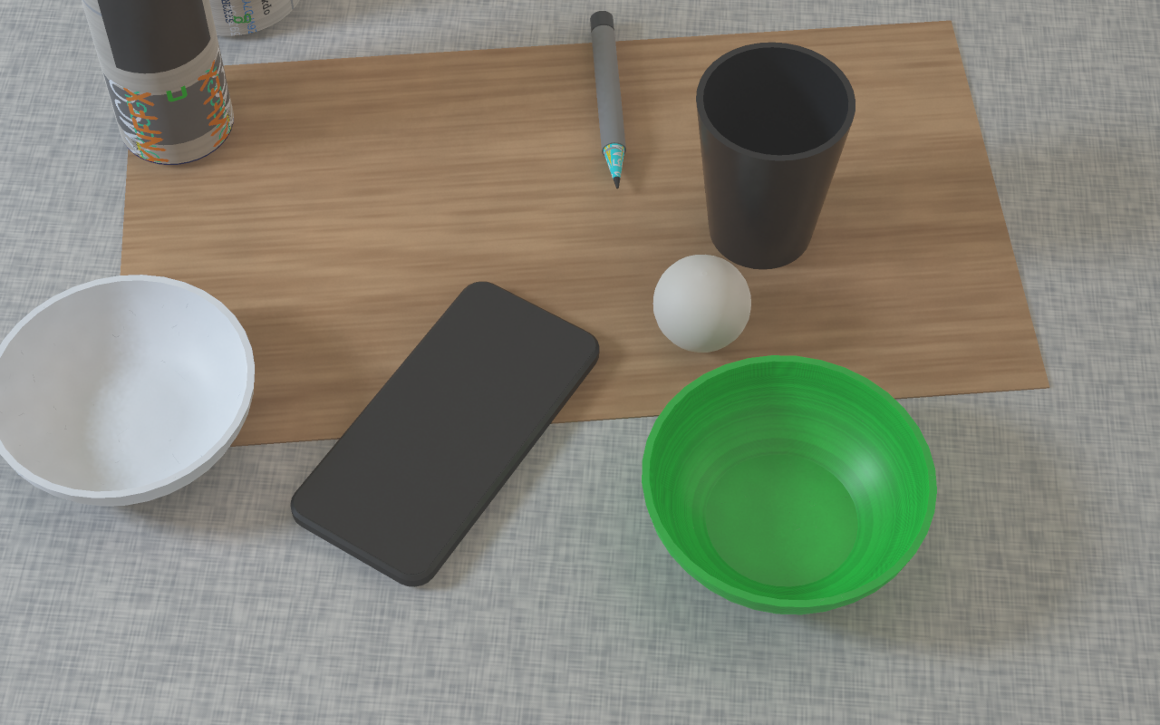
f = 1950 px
> Is the ball at (701, 303) at less than 100 cm from the camera? Yes or no?
Yes.
> depth of the marker at (608, 91)
(in cm)
91.3 cm.
> Depth to the bowl at (788, 484), please. (in cm)
80.0 cm.
> How far from the camera would you say the spot at (327, 470) is? (in cm)
79.8 cm.
> Can you measure the ball at (701, 303) to the bowl at (788, 484)? (in cm)
8.3 cm.
> Quick one: depth of the cup at (769, 120)? (in cm)
85.8 cm.
> What depth would a depth sensor at the camera report for the spot at (485, 645)? (in cm)
76.3 cm.
